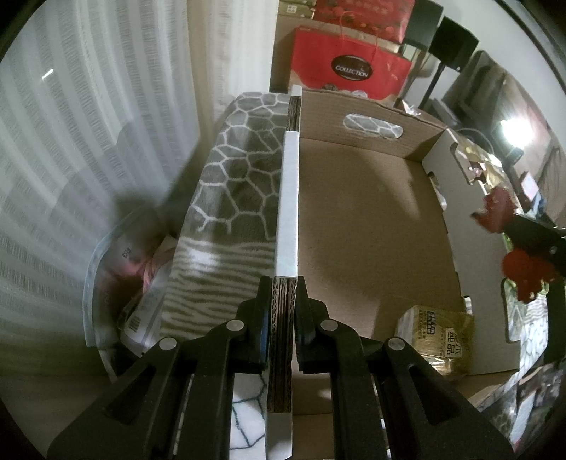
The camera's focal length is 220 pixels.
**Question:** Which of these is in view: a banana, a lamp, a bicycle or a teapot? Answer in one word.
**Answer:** Lamp

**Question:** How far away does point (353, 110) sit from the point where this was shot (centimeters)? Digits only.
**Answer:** 23.3

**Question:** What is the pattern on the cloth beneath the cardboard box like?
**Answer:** The cloth is greyish with pale, irregular net-like lines and stripes.

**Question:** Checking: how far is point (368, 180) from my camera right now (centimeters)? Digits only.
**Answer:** 24.9

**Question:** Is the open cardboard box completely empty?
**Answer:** No, there is a shiny packet inside it.

